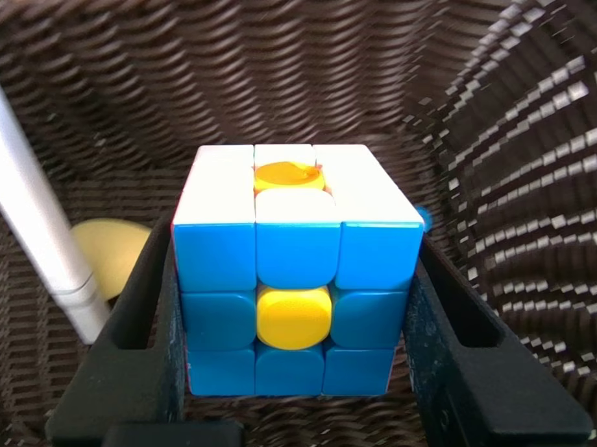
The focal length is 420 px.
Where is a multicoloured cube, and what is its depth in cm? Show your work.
Position in the image: (297, 250)
Endpoints: (177, 270), (414, 270)
Size in the image = 414 - 177 = 237 px
True size ≈ 6.1 cm
Distance = focal length · true size / size in the image = 420 · 6.1 / 237 = 10.8 cm
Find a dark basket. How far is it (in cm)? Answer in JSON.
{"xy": [499, 94], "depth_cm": 15.8}
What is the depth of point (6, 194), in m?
0.142
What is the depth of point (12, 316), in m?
0.205
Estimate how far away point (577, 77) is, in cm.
12.9
